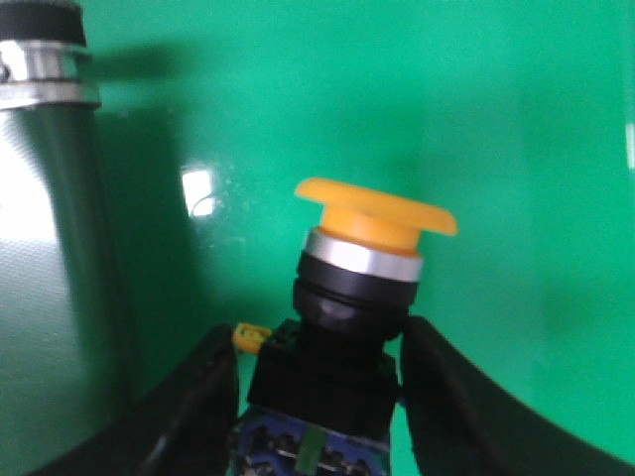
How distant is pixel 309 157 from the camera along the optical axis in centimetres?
19.4

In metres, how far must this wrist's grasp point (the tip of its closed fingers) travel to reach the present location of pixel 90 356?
0.062

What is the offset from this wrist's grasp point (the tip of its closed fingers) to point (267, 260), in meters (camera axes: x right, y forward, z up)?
(-0.022, 0.080, 0.018)

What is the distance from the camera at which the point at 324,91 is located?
0.632ft

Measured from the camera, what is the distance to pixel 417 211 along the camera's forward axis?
0.353 feet

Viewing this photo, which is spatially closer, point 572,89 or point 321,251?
point 321,251

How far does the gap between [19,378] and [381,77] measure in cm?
15.7

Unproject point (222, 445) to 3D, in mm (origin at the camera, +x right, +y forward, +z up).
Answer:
(-13, 68, -30)

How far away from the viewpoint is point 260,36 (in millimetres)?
189

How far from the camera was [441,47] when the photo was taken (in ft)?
0.645

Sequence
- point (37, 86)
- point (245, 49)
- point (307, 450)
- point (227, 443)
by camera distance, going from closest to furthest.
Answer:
1. point (227, 443)
2. point (307, 450)
3. point (37, 86)
4. point (245, 49)

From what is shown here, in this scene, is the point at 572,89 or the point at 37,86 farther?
the point at 572,89

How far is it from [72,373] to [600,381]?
0.698ft

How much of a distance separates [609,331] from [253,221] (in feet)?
0.535

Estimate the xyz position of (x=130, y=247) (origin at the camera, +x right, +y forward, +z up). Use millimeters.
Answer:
(-71, 189, -8)

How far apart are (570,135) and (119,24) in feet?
0.600

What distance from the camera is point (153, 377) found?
19.6 centimetres

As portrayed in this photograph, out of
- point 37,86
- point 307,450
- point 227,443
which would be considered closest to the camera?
point 227,443

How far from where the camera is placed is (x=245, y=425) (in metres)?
0.079

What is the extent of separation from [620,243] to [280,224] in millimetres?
147

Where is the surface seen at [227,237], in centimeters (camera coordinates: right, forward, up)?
(-3.4, 19.4, -0.4)

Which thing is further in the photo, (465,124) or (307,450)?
(465,124)

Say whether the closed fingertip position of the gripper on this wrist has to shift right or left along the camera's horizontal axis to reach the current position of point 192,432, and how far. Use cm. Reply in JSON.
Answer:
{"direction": "left", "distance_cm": 2.1}

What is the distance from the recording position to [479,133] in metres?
0.201

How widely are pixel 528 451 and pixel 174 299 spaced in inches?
6.04

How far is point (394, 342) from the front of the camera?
0.327 ft

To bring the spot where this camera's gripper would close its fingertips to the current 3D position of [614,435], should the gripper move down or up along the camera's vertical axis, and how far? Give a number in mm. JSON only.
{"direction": "down", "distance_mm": 63}
